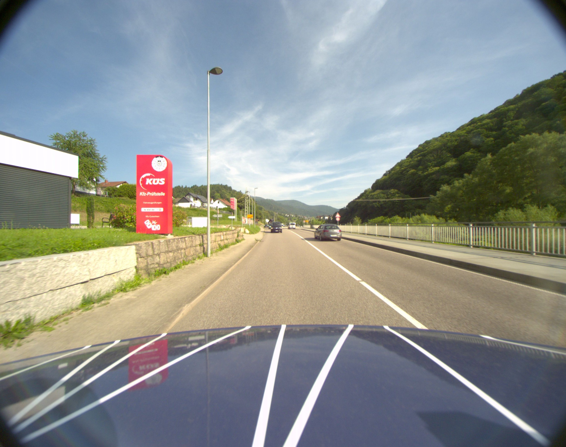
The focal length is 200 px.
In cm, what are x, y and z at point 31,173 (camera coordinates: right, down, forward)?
(-926, -190, 729)

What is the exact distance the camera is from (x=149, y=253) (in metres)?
5.39

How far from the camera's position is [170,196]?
7851mm

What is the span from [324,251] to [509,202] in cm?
8061

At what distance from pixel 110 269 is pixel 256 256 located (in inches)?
256

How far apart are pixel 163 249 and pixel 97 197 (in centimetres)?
5559

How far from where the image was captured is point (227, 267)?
7.30 m

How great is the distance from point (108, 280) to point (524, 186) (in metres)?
87.6

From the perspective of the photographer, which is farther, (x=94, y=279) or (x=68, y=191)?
(x=68, y=191)

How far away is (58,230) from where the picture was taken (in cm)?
800

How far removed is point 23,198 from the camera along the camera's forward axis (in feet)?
23.2

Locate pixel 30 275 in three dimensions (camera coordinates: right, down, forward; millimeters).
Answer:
(-3633, 719, 2850)

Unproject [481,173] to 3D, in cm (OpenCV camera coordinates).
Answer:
(6484, -1710, 6536)

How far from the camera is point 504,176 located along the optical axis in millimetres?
59377

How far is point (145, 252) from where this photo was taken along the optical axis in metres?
5.22

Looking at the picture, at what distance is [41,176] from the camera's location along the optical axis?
7.51 meters

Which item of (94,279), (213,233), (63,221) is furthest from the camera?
(213,233)

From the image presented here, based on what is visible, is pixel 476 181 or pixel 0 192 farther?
pixel 476 181

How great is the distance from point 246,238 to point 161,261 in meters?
14.9

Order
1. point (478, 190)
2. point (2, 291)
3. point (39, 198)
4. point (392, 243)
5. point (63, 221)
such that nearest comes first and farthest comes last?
point (2, 291) < point (39, 198) < point (63, 221) < point (392, 243) < point (478, 190)

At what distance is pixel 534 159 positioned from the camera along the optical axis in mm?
51987

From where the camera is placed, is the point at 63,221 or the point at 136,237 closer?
the point at 136,237

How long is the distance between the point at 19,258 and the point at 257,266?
5876mm
